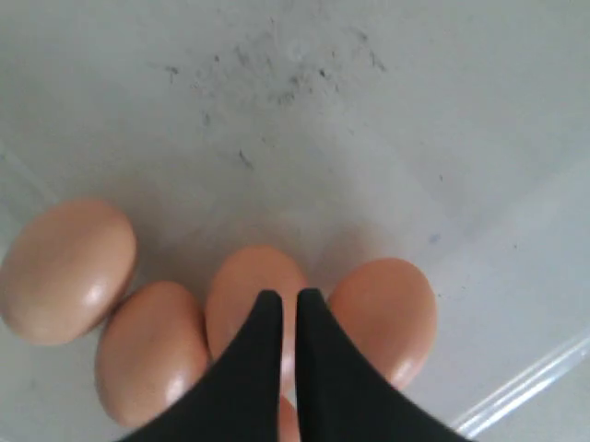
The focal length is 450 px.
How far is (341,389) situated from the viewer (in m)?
0.074

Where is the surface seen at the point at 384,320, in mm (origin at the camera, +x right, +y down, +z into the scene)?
(33, 43, 163)

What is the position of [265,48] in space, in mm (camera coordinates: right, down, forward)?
(-11, -60, 178)

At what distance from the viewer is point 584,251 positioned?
201 mm

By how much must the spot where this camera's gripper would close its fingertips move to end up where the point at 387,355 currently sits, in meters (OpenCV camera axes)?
(0.033, 0.022, 0.039)

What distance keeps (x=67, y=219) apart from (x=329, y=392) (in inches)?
4.76

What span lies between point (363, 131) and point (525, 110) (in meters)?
0.066

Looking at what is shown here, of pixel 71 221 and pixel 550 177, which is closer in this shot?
pixel 71 221

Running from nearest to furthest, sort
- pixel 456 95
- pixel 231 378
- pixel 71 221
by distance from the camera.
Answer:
pixel 231 378
pixel 71 221
pixel 456 95

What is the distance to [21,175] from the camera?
189mm

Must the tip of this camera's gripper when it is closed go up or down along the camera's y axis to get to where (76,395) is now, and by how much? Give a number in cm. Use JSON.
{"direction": "down", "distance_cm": 5.8}

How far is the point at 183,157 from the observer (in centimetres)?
18.8

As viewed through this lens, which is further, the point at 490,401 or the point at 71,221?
the point at 490,401

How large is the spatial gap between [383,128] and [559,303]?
0.375ft

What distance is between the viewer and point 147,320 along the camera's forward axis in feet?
0.536

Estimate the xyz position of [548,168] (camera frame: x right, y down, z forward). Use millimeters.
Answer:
(107, -14, 192)

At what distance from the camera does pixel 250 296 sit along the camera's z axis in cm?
15.9

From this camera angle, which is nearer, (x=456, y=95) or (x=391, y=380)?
(x=391, y=380)

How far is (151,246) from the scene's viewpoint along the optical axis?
0.197m

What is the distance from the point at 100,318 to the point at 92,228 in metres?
0.034

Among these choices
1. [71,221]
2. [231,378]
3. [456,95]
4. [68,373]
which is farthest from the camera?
[68,373]

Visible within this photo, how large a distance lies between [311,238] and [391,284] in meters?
0.043

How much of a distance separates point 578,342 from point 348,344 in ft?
0.578

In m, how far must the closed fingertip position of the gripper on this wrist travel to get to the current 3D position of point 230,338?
0.043

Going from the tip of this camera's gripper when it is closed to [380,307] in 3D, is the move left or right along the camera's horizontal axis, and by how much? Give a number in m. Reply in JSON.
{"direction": "right", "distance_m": 0.032}

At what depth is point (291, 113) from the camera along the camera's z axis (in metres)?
0.184

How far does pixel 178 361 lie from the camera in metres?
0.161
